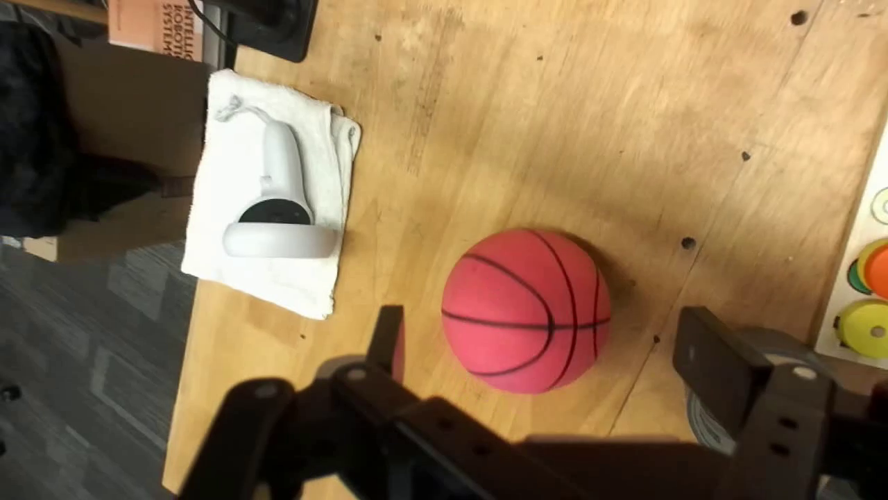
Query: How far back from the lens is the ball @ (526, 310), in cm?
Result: 31.4 cm.
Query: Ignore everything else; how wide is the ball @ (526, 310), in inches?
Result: 4.6 in.
